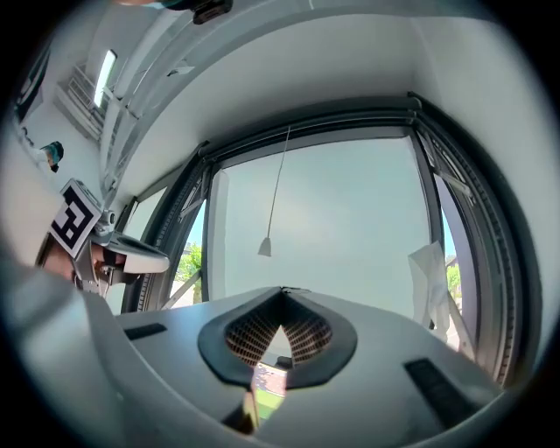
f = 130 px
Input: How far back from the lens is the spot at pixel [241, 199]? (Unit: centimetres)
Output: 50.4 centimetres
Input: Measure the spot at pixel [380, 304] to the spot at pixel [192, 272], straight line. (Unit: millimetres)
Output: 659 millimetres
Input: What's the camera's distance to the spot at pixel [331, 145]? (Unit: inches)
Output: 15.9 inches
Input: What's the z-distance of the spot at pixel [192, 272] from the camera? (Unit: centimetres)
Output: 46.5 centimetres
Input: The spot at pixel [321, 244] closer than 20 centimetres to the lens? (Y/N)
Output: N
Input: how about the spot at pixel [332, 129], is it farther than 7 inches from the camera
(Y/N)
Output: Y
